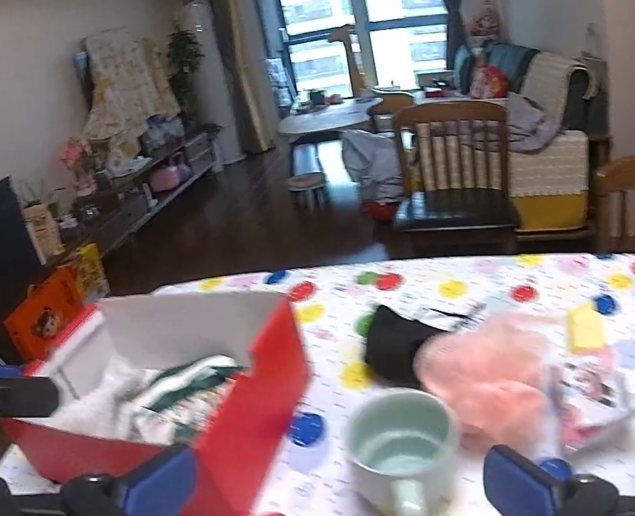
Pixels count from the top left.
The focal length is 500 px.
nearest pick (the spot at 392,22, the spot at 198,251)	spot at 198,251
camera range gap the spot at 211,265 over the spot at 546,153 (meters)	0.97
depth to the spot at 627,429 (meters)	0.36
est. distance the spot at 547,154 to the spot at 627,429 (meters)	1.63
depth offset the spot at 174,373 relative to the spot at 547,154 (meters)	-1.24
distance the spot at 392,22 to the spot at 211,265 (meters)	3.23
